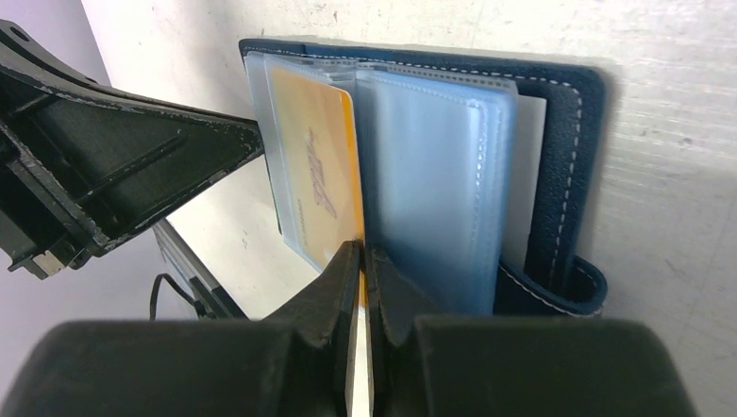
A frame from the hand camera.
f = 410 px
As for the spot at pixel column 33, row 316 and the spot at pixel column 190, row 72, the farther away is the spot at pixel column 33, row 316.
As for the spot at pixel column 7, row 330 and the spot at pixel column 698, row 347, the farther away is the spot at pixel column 7, row 330.
The spot at pixel column 156, row 76 lies at roughly 33.4 centimeters from the camera.
